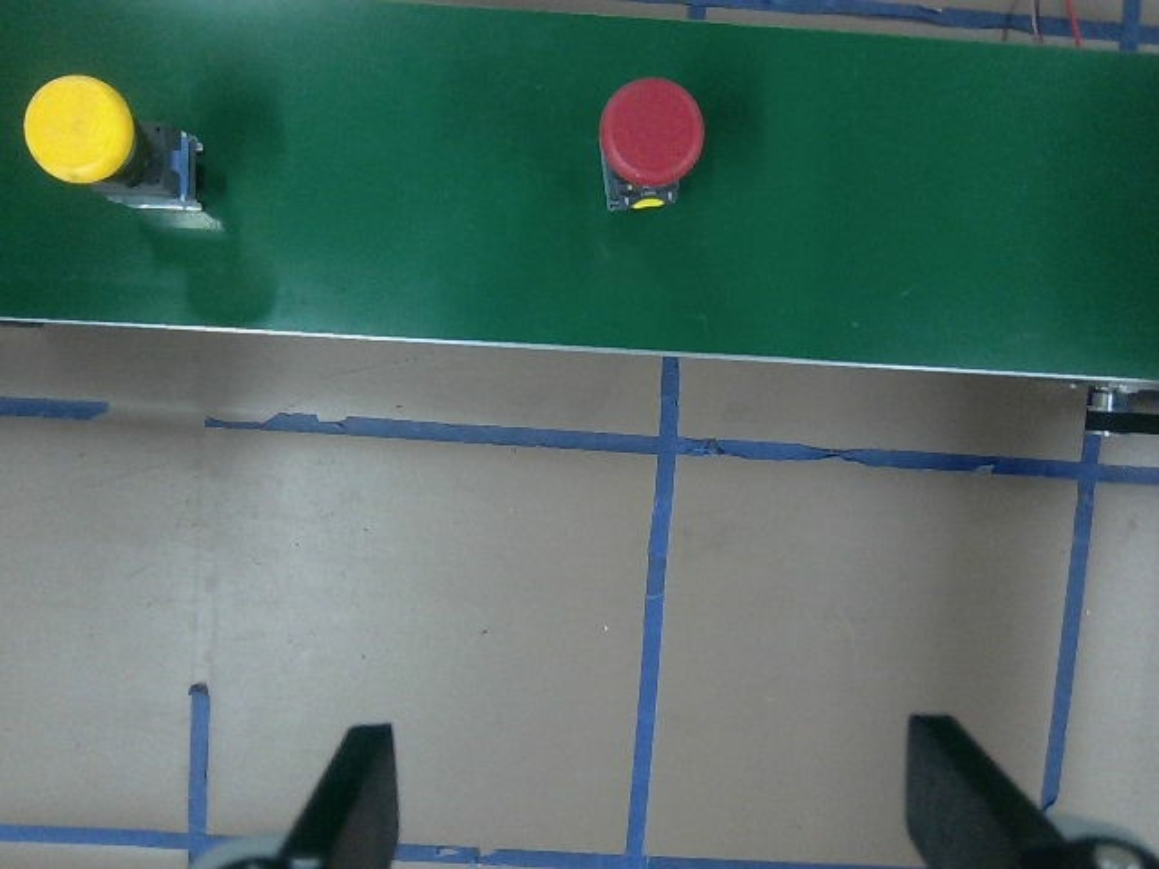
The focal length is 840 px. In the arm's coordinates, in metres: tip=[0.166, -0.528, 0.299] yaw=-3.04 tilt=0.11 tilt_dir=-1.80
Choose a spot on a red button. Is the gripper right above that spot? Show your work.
Red button: pixel (649, 125)
Going straight down, the gripper lands at: (588, 534)
Gap right in the picture ≈ 0.022 m
Gap up in the picture ≈ 0.175 m
Picture right, in the arm's axes = (cos(yaw), sin(yaw)) = (cos(-3.04), sin(-3.04)) = (-0.995, -0.101)
Picture up, in the arm's axes = (-sin(yaw), cos(yaw)) = (0.101, -0.995)
Move = gap right × picture right + gap up × picture up = 0.022 × (-0.995, -0.101) + 0.175 × (0.101, -0.995) = (-0.004, -0.176) m
Goal = tip + move = (0.166, -0.528) + (-0.004, -0.176) = (0.162, -0.704) m
Length of the move = √((-0.004)² + (-0.176)²) = 0.176 m
Lined up (within 0.02 m)? 0.176 ≥ 0.02, so no
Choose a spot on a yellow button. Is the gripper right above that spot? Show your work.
Yellow button: pixel (78, 122)
Going straight down, the gripper lands at: (588, 534)
Gap right in the picture ≈ -0.187 m
Gap up in the picture ≈ 0.175 m
Picture right, in the arm's axes = (cos(yaw), sin(yaw)) = (cos(-3.04), sin(-3.04)) = (-0.995, -0.101)
Picture up, in the arm's axes = (-sin(yaw), cos(yaw)) = (0.101, -0.995)
Move = gap right × picture right + gap up × picture up = -0.187 × (-0.995, -0.101) + 0.175 × (0.101, -0.995) = (0.204, -0.155) m
Goal = tip + move = (0.166, -0.528) + (0.204, -0.155) = (0.370, -0.683) m
Length of the move = √(0.204² + (-0.155)²) = 0.256 m
Lined up (within 0.02 m)? 0.256 ≥ 0.02, so no
